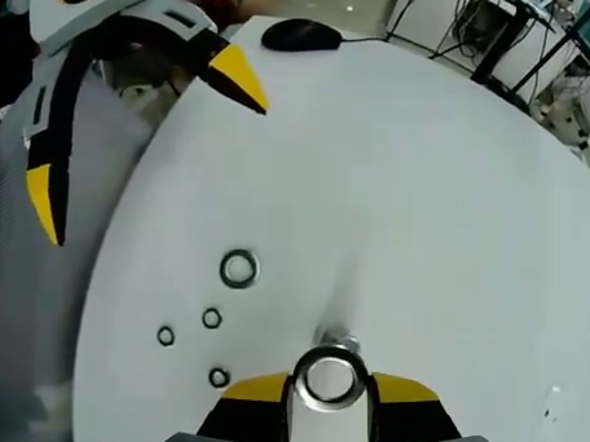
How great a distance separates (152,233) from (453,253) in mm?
300

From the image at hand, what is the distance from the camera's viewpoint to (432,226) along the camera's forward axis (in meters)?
0.252

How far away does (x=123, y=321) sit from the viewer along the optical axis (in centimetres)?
21.3

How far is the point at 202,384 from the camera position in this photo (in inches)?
7.80

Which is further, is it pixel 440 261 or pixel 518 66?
pixel 518 66

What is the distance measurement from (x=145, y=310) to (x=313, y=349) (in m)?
0.178

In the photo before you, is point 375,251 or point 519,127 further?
point 519,127

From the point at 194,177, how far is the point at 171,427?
24.3cm

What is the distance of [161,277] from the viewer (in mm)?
228

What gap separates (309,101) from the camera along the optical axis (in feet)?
0.978

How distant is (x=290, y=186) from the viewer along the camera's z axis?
26.0 centimetres

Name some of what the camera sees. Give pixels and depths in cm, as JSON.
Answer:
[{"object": "black mouse", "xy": [299, 34], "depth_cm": 31.5}, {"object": "held washer", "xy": [329, 380], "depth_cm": 20.3}]

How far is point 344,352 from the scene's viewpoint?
11.9 centimetres

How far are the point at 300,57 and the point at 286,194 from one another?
212 mm

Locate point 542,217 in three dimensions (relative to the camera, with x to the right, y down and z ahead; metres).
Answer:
(0.340, -0.018, 0.266)

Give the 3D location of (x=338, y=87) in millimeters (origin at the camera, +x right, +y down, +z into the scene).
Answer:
(50, -167, 309)

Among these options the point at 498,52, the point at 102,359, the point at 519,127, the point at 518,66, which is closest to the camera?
the point at 102,359

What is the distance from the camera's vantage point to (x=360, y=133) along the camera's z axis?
0.934ft
